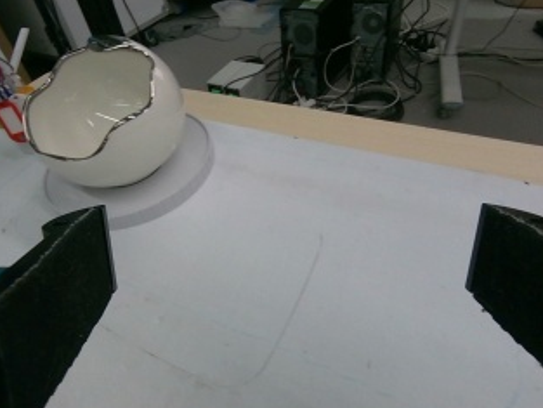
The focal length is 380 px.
Which one is more distant from the lens: the bowl at [101, 115] or pixel [113, 318]?
(a) the bowl at [101, 115]
(b) pixel [113, 318]
(a) the bowl at [101, 115]

Verify: pixel [132, 96] has smaller depth from the camera than pixel [229, 35].
(a) No
(b) Yes
(b) Yes

What's the camera depth reading for pixel [503, 56]?
(a) 277 centimetres
(b) 169 centimetres
(b) 169 centimetres

